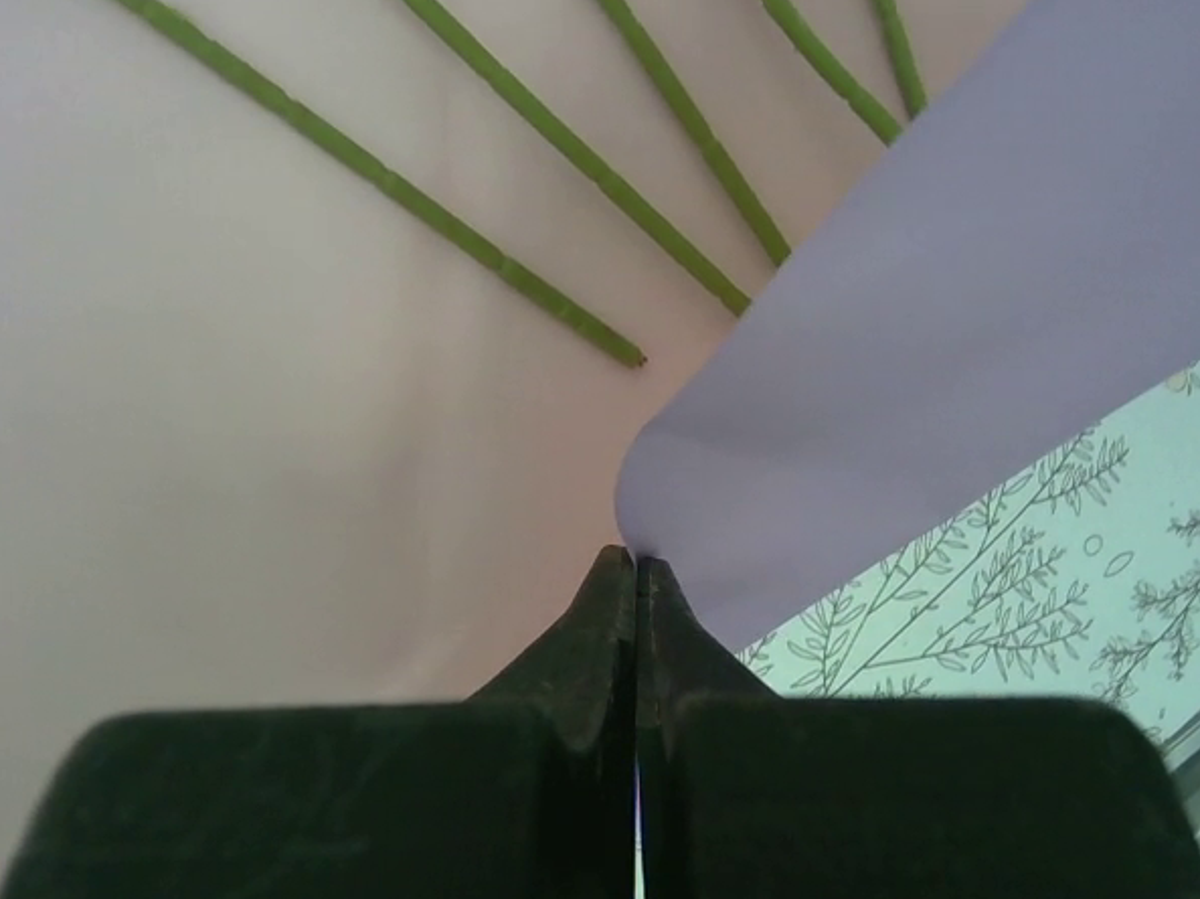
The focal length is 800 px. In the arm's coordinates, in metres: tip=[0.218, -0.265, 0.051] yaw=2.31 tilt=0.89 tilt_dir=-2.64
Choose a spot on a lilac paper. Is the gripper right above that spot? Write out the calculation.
Lilac paper: pixel (1097, 286)
Going straight down, the gripper lands at: (591, 545)
Gap right in the picture ≈ 0.152 m
Gap up in the picture ≈ 0.071 m
Picture right, in the arm's axes = (cos(yaw), sin(yaw)) = (cos(2.31), sin(2.31)) = (-0.674, 0.739)
Picture up, in the arm's axes = (-sin(yaw), cos(yaw)) = (-0.739, -0.674)
Move = gap right · picture right + gap up · picture up = 0.152 · (-0.674, 0.739) + 0.071 · (-0.739, -0.674) = (-0.155, 0.064) m
New position = tip + move = (0.218, -0.265) + (-0.155, 0.064) = (0.063, -0.201) m
Length of the move = √((-0.155)² + 0.064²) = 0.168 m
Lined up (within 0.02 m)? 0.168 ≥ 0.02, so no
